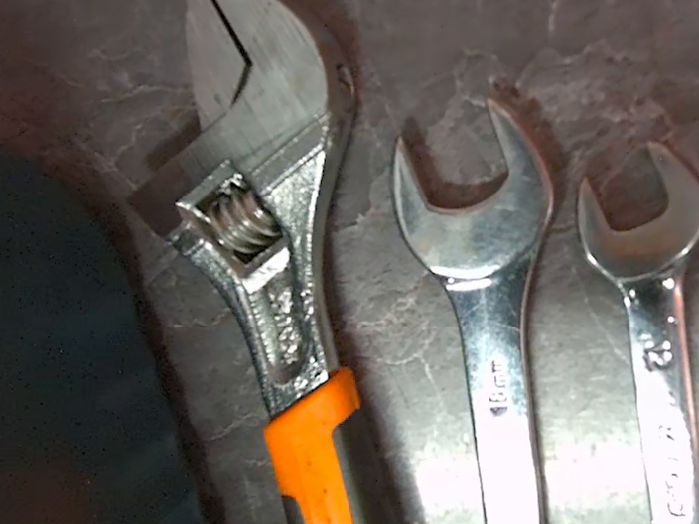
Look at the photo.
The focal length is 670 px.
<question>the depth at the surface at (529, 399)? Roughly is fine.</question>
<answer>15 centimeters</answer>
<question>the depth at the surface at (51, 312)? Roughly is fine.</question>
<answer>17 centimeters</answer>
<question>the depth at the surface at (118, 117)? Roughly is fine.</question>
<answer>18 centimeters</answer>
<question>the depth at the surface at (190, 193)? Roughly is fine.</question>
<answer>16 centimeters</answer>
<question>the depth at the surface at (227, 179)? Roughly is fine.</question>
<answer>16 centimeters</answer>
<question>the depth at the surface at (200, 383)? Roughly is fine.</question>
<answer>19 centimeters</answer>
